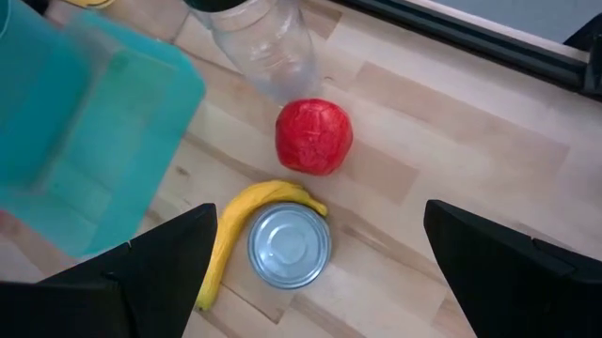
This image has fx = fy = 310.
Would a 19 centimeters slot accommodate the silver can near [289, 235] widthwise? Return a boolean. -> True
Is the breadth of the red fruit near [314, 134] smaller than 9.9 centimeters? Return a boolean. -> True
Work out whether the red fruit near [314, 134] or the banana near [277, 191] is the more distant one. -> The banana.
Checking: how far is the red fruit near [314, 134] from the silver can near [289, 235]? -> 10.9 centimeters.
